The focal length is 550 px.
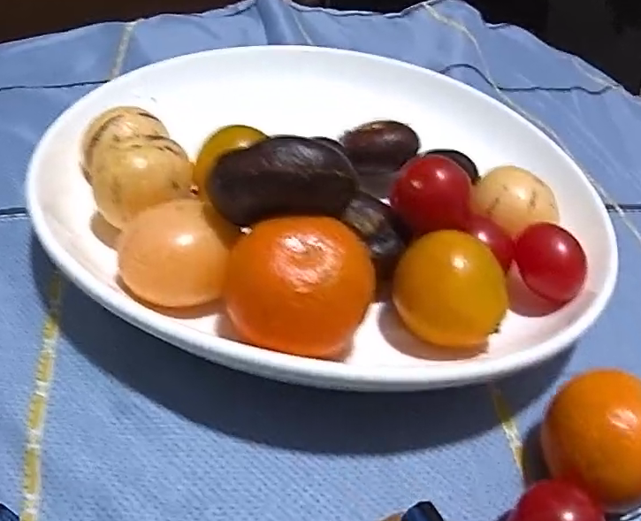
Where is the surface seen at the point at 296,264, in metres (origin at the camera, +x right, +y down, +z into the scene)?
(-0.007, 0.001, 0.153)

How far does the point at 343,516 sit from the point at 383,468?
2.1cm

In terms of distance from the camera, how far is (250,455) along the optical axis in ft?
0.50

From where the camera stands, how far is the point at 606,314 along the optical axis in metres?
0.23

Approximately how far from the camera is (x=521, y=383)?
19.1cm

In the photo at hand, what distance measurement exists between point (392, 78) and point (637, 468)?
0.852 ft

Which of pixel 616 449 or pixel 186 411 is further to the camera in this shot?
pixel 186 411

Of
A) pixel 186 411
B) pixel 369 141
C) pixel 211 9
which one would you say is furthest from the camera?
pixel 211 9

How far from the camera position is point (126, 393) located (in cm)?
16.2

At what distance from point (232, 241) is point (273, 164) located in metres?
0.03

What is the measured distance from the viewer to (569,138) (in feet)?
1.23

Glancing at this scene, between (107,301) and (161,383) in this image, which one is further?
(161,383)

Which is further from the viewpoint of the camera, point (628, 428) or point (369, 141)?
point (369, 141)

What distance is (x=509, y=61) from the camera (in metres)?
0.49

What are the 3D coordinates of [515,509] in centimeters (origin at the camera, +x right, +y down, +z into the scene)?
(5.8, 6.6, 13.6)

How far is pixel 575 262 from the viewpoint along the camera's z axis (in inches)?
7.53

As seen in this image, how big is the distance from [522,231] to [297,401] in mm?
116

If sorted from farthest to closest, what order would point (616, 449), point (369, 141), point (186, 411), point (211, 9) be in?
point (211, 9), point (369, 141), point (186, 411), point (616, 449)

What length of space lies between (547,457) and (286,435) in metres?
0.08

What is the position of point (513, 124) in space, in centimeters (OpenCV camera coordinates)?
(11.2, -8.0, 29.3)

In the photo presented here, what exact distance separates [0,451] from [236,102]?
9.03 inches

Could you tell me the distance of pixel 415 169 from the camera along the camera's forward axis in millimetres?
187

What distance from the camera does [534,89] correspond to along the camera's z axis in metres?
0.44
